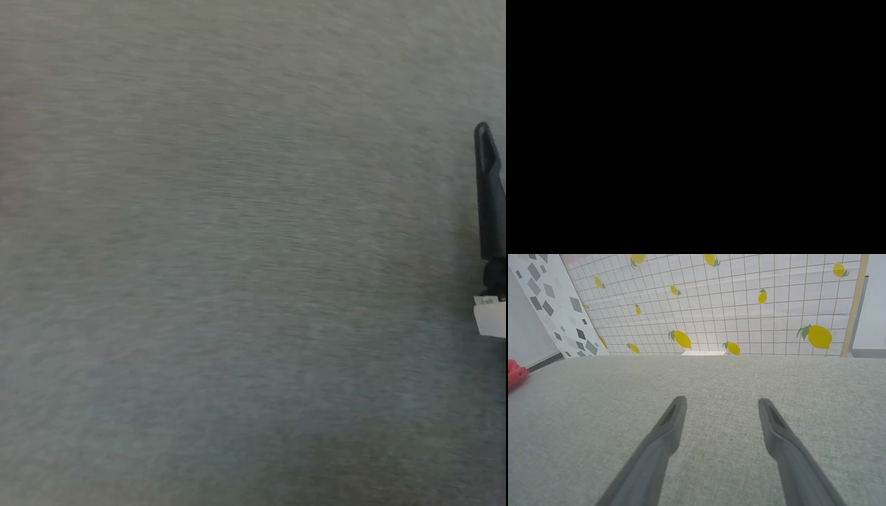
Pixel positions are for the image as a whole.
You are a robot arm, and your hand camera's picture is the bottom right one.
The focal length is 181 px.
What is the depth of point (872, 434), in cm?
12.1
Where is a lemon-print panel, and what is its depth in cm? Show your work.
Pixel: (738, 309)
Opposite edges: (713, 266), (713, 350)
Size in the image = 350 - 266 = 84 px
Real size ≈ 33.2 cm
Distance from the camera = focal length * real size / size in the image = 181 * 33.2 / 84 = 71.5 cm
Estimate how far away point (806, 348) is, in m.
0.69
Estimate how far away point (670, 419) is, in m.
0.09
